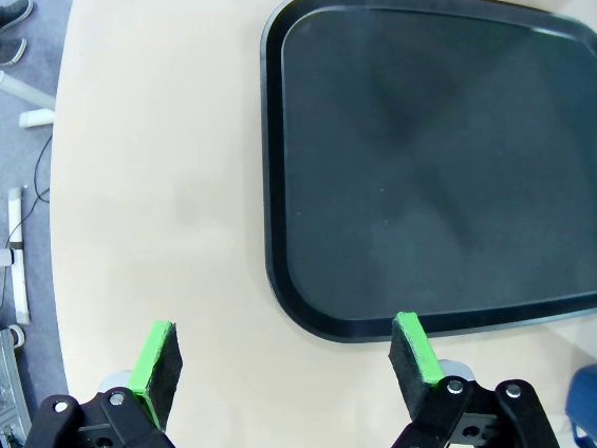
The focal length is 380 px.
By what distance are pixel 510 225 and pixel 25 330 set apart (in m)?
1.478

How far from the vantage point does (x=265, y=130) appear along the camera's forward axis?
0.256 metres

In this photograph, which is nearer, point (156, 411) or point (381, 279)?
point (156, 411)

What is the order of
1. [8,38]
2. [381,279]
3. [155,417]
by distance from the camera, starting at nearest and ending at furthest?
1. [155,417]
2. [381,279]
3. [8,38]

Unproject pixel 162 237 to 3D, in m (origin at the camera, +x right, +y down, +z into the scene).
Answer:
(-0.101, 0.010, 0.272)

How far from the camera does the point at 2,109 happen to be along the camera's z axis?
3.675ft

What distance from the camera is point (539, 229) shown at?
0.867 feet

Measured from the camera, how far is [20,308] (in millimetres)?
1078

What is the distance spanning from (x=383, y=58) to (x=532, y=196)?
6.27 inches

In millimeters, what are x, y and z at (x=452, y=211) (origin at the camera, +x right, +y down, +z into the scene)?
(113, -9, 265)

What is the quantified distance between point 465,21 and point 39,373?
1.546 meters

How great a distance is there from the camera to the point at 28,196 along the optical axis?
3.633ft

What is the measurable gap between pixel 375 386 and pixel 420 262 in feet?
0.326

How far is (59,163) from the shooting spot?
0.273m

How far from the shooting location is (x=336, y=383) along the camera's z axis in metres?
0.269

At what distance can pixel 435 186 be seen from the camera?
0.266m

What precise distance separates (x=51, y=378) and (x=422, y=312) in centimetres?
137.9

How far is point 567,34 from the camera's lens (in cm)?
26.5

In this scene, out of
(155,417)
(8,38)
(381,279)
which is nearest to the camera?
(155,417)

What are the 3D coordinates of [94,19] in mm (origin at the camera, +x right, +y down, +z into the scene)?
(-182, -184, 274)

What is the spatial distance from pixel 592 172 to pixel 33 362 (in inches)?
62.58

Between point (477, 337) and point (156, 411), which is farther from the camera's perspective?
point (477, 337)

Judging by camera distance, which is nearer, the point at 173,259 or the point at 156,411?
the point at 156,411
